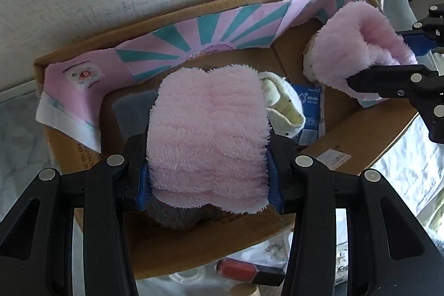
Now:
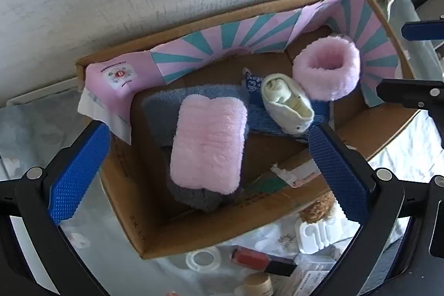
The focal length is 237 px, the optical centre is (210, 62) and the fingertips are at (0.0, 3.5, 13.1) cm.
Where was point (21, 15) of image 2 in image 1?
out of view
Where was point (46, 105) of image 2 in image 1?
[15, 106]
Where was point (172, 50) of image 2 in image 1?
[141, 47]
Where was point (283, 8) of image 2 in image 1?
out of view
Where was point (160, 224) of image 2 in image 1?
[136, 238]
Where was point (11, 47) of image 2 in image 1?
out of view
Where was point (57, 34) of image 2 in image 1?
[14, 31]
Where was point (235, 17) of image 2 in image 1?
[214, 8]
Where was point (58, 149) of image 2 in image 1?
[29, 154]
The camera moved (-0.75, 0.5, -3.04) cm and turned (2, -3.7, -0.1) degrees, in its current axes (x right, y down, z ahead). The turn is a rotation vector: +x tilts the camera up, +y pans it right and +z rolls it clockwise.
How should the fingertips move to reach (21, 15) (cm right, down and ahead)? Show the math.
In image 1: out of view, so can't triangulate
Depth by eye ≈ 13.2 cm
Right of the camera ≈ -14.0 cm
Down from the camera ≈ -3.5 cm
Offset = (right, down, depth) - fingertips = (-14.0, -3.5, 13.2) - (0.0, 3.5, 13.1) = (-14.0, -7.0, 0.1) cm
Would closing now pinch that exact spot? no
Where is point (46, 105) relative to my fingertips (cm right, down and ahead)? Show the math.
In image 1: (15, 106)
Lens distortion: too large to triangulate
Depth by eye ≈ 25.6 cm
Right of the camera ≈ -21.6 cm
Down from the camera ≈ 5.6 cm
Offset = (right, down, depth) - fingertips = (-21.6, 5.6, 25.6) - (0.0, 3.5, 13.1) = (-21.6, 2.1, 12.5) cm
Would closing now pinch that exact spot? no
